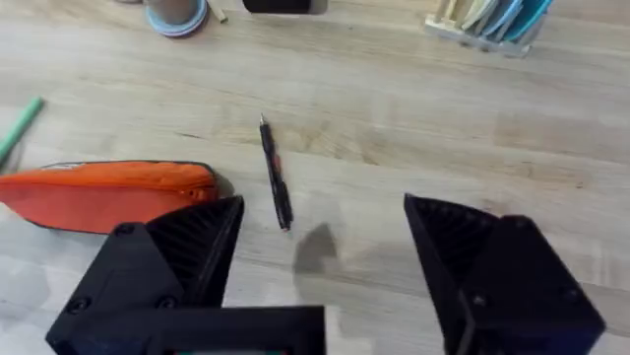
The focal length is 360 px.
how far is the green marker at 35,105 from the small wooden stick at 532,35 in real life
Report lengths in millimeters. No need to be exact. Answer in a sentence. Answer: The segment joining the small wooden stick at 532,35 and the green marker at 35,105 has a length of 631 millimeters.
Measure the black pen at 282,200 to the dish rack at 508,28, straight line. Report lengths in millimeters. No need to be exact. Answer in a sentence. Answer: Measured in 3D, the distance from the black pen at 282,200 to the dish rack at 508,28 is 321 millimeters.
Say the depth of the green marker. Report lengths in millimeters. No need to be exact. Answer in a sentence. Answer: The range from the camera to the green marker is 466 millimeters.
